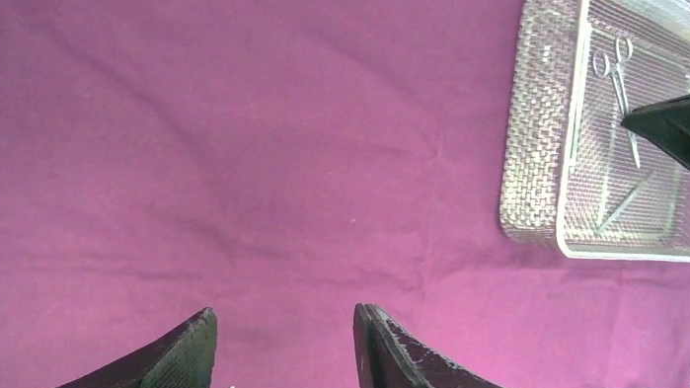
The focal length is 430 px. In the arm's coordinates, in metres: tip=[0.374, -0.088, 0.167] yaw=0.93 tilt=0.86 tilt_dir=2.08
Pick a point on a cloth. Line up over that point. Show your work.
Cloth: at (167, 158)
Spot straight below the gripper: (204, 261)
Offset right in the picture ≈ -0.022 m
Offset up in the picture ≈ 0.067 m
Picture right, in the arm's axes = (cos(yaw), sin(yaw)) = (cos(0.93), sin(0.93)) = (0.598, 0.802)
Picture up, in the arm's axes = (-sin(yaw), cos(yaw)) = (-0.802, 0.598)
Move = offset right * picture right + offset up * picture up = -0.022 * (0.598, 0.802) + 0.067 * (-0.802, 0.598) = (-0.067, 0.022) m
Target = tip + move = (0.374, -0.088) + (-0.067, 0.022) = (0.307, -0.066) m
Distance to move = sqrt((-0.067)^2 + 0.022^2) = 0.071 m
Lined up before the move (within 0.02 m)? 0.071 >= 0.02, so no
